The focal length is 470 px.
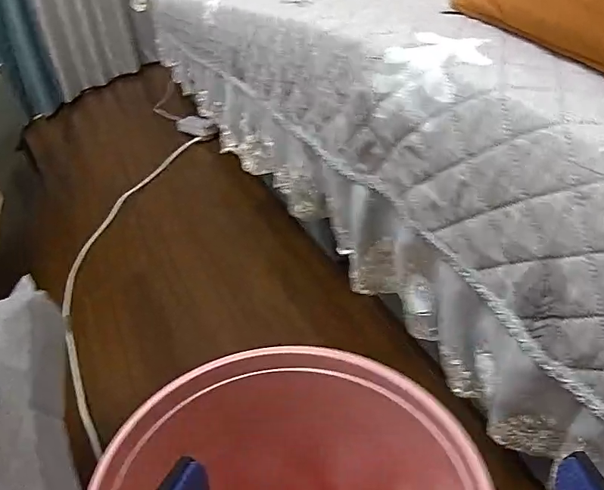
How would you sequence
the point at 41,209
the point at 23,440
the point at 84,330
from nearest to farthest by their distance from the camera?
the point at 23,440, the point at 84,330, the point at 41,209

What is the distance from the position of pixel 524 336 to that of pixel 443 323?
10.1 cm

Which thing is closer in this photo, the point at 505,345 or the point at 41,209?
the point at 505,345

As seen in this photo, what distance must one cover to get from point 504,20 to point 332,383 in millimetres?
309

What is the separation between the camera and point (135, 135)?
1.38m

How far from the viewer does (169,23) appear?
3.782ft

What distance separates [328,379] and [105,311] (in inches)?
24.54

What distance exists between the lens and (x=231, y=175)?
1053 mm

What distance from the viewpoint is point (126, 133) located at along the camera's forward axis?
4.654 feet

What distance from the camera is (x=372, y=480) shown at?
365 millimetres

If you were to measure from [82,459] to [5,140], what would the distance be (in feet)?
3.10

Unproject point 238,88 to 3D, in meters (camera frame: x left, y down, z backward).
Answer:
(0.106, -0.251, -0.707)

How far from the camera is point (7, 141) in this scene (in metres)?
1.09

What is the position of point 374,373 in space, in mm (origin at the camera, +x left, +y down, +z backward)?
(-44, 79, -277)

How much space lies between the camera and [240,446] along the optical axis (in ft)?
1.12

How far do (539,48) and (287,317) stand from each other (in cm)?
52.1

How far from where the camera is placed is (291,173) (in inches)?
24.07

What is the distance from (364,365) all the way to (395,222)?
0.538ft

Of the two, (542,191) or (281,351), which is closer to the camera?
(542,191)

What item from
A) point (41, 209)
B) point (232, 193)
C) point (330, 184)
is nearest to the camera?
point (330, 184)

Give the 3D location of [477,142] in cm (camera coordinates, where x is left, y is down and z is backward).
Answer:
(-10.5, -6.7, -27.1)

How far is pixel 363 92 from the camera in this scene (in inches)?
14.51

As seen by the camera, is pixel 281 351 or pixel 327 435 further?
pixel 327 435
